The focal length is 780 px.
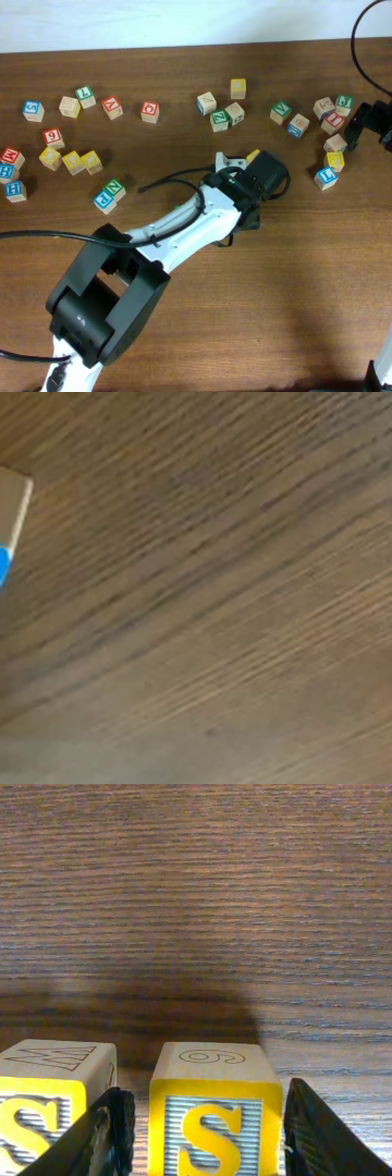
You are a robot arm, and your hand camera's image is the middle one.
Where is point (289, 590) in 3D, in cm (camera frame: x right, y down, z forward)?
(2.6, 0.0, 21.7)

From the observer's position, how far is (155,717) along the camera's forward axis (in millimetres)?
250

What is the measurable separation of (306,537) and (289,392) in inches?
1.67

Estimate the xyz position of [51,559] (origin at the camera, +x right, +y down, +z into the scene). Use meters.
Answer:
(-0.038, -0.008, 0.208)

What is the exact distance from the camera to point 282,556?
0.210 metres

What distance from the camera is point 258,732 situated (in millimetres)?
256

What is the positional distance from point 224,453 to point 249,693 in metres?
0.086

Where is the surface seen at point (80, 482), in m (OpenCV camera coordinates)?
(-0.028, -0.026, 0.193)

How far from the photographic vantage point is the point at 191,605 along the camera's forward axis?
22.0 cm

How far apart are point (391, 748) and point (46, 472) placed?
149mm

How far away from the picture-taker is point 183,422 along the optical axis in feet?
0.599

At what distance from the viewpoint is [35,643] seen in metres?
0.228

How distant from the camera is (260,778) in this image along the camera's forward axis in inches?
10.66

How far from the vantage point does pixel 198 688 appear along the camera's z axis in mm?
242

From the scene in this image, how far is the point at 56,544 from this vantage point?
205 mm
